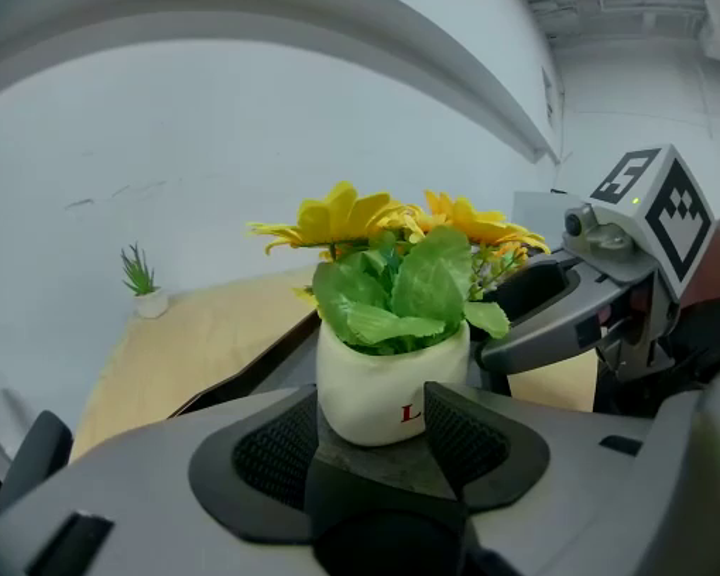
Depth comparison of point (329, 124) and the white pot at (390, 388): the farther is point (329, 124).
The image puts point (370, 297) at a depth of 10cm.
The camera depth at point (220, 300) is 38cm.
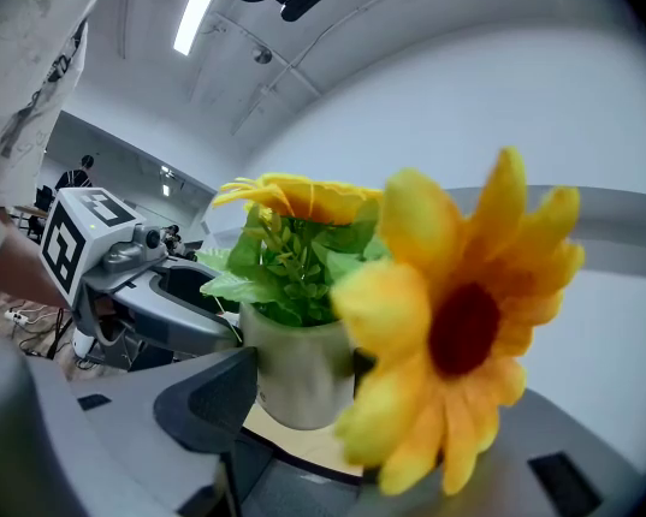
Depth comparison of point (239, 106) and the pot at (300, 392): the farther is point (239, 106).
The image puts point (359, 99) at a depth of 105cm.
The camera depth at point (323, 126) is 123cm.
